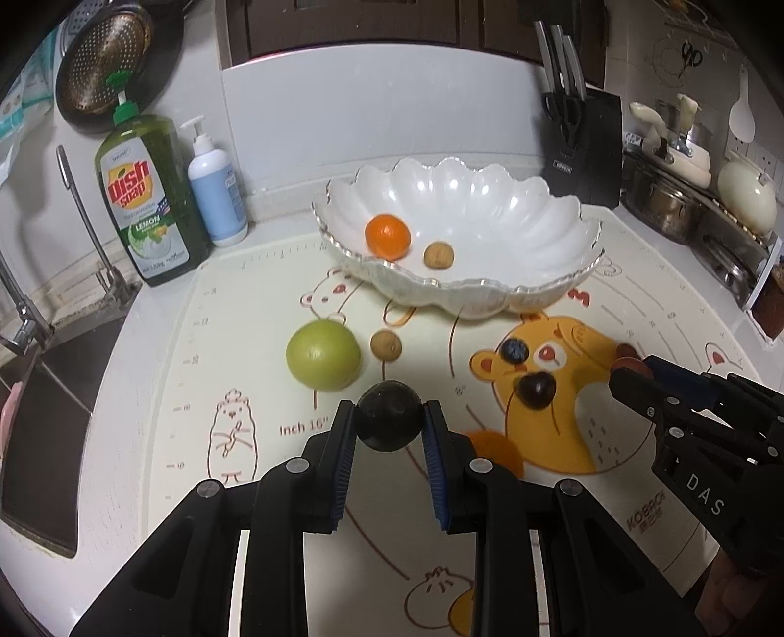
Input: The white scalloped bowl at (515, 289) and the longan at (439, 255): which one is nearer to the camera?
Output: white scalloped bowl
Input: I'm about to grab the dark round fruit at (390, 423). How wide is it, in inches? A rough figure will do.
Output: 1
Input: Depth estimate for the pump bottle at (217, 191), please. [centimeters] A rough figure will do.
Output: 30
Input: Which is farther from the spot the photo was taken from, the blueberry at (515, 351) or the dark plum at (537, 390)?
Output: blueberry
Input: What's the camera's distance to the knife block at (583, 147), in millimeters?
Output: 335
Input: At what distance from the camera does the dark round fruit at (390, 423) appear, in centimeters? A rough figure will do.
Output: 11
